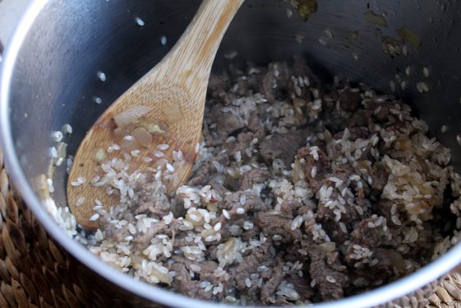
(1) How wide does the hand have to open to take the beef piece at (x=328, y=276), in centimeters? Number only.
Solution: 1.8
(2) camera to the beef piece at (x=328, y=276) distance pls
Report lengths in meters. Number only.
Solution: 0.469
